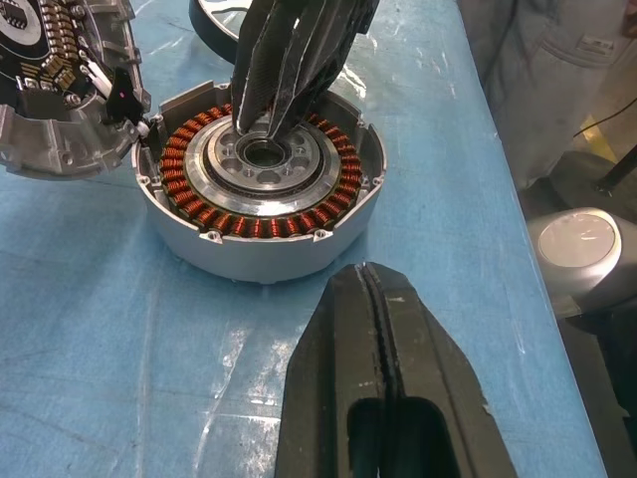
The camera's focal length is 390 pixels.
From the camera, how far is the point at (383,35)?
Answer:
28.1cm
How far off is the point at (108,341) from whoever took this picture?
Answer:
12.9cm
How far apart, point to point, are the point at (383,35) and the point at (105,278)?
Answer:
24.9cm
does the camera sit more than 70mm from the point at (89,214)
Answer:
Yes
